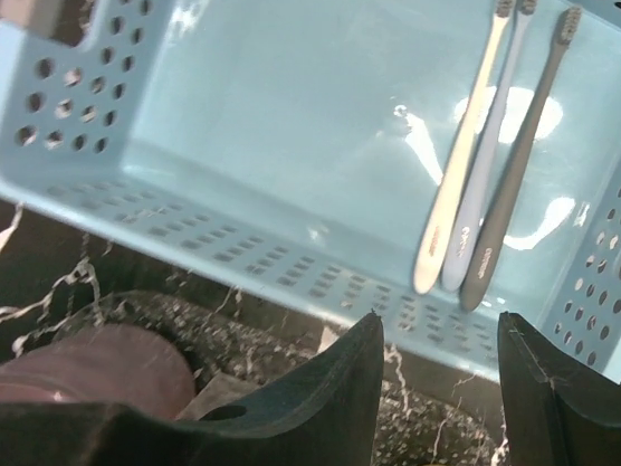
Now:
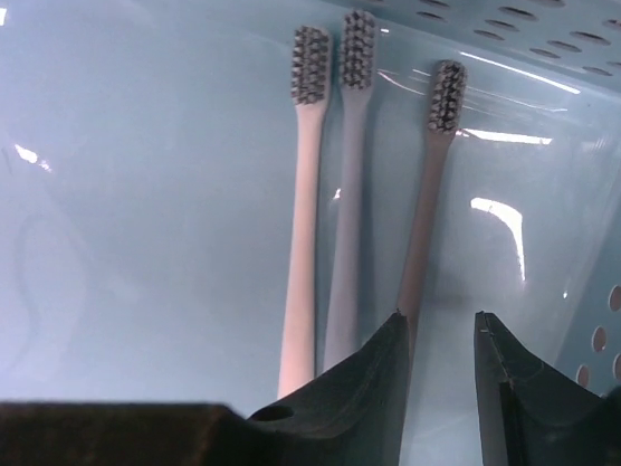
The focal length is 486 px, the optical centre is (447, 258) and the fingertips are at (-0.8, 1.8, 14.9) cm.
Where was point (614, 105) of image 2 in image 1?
out of view
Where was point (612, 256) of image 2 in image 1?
out of view
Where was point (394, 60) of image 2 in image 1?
[542, 7]
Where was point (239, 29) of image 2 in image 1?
out of view
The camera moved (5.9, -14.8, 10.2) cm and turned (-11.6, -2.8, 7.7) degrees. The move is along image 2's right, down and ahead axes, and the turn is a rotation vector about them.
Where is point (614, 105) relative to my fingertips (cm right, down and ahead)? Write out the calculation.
Same point in image 1: out of view, so can't triangulate
Estimated depth ≈ 14.8 cm
Right of the camera = (x - centre x) × depth / focal length = (614 - 447) × 14.8 / 486 = 5.1 cm
Down from the camera = (y - centre y) × depth / focal length = (105 - 258) × 14.8 / 486 = -4.7 cm
Offset = (right, down, depth) - fingertips = (5.1, -4.7, 14.8) - (-0.8, 1.8, 14.9) = (5.9, -6.5, -0.1) cm
If I closed now, would that point be between the fingertips? no
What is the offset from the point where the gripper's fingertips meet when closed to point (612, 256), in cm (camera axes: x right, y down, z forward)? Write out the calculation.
Same point in image 1: out of view, so can't triangulate
Estimated depth ≈ 15.5 cm
Right of the camera = (x - centre x) × depth / focal length = (612 - 447) × 15.5 / 486 = 5.3 cm
Down from the camera = (y - centre y) × depth / focal length = (256 - 258) × 15.5 / 486 = -0.1 cm
Offset = (right, down, depth) - fingertips = (5.3, -0.1, 15.5) - (-0.8, 1.8, 14.9) = (6.1, -1.9, 0.6) cm
If I closed now, would that point be between the fingertips? no
